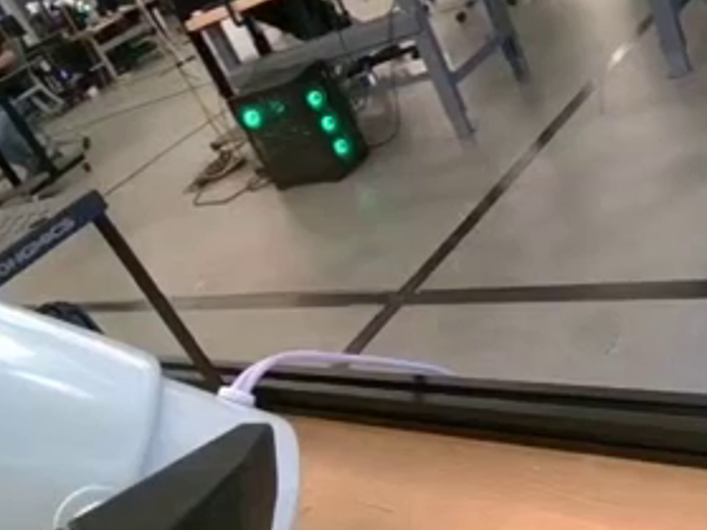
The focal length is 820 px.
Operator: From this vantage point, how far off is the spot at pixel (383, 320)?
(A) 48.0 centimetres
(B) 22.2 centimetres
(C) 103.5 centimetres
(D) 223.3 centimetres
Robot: D
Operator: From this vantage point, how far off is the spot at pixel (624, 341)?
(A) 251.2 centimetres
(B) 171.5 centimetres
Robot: B
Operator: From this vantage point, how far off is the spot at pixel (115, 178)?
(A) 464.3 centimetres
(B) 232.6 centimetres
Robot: A
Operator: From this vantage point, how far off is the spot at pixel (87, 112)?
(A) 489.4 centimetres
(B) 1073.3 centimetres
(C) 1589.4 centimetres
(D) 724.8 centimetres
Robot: A
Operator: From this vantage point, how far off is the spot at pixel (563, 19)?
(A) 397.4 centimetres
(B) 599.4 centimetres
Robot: A
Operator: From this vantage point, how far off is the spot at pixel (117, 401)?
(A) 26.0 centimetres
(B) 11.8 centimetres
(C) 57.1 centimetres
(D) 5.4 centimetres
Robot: A
